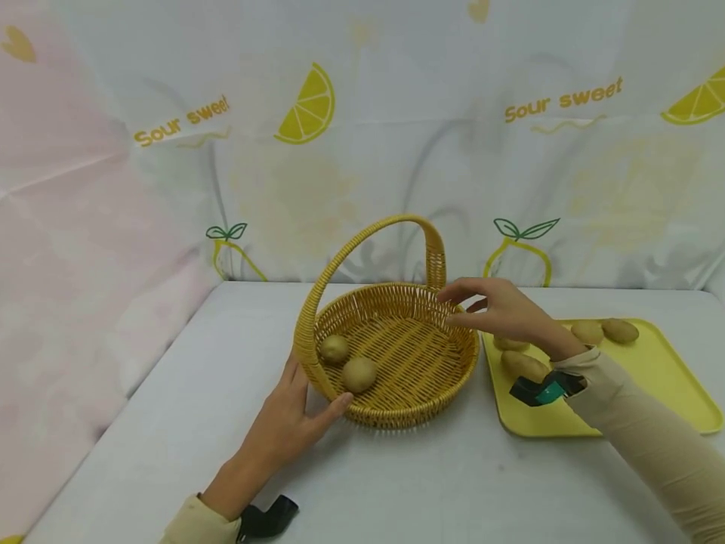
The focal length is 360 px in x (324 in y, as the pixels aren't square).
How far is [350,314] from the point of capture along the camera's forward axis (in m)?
0.599

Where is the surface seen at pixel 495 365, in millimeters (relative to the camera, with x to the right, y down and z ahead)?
(202, 157, 513)

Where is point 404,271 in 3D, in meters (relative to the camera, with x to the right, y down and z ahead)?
(0.085, -0.001, 0.702)

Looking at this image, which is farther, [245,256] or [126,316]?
[245,256]

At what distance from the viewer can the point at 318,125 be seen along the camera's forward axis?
535 millimetres

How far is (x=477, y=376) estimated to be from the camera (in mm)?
518

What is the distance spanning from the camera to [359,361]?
51.0 cm

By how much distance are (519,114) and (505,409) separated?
0.457 meters

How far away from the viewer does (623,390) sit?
1.014 feet

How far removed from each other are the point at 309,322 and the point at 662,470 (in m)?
0.354

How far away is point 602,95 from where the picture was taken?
0.431 m

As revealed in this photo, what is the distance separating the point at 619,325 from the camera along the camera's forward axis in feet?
1.663

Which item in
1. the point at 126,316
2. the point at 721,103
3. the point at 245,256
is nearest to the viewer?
the point at 721,103

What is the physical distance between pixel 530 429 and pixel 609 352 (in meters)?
0.210

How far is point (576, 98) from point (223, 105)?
0.507 metres

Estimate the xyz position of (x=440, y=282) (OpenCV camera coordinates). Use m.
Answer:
(0.121, 0.018, 0.537)

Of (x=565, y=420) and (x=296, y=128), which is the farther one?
(x=296, y=128)

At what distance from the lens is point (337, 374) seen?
535 millimetres

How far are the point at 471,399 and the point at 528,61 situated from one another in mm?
521

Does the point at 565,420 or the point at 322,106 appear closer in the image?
the point at 565,420

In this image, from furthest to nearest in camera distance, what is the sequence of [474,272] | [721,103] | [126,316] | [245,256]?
[245,256] → [474,272] → [126,316] → [721,103]

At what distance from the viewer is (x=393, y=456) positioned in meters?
0.447

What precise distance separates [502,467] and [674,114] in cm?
58.2
